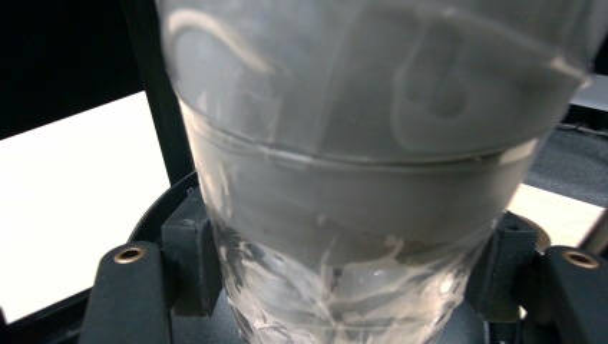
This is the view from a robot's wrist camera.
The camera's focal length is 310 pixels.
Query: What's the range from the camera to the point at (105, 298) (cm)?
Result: about 5.4cm
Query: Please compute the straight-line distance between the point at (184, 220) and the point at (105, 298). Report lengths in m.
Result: about 0.024m
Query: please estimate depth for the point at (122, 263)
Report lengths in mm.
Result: about 63mm
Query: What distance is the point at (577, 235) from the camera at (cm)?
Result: about 27.3cm
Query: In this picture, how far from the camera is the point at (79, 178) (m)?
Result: about 0.322m
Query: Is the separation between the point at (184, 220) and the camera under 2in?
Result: nope
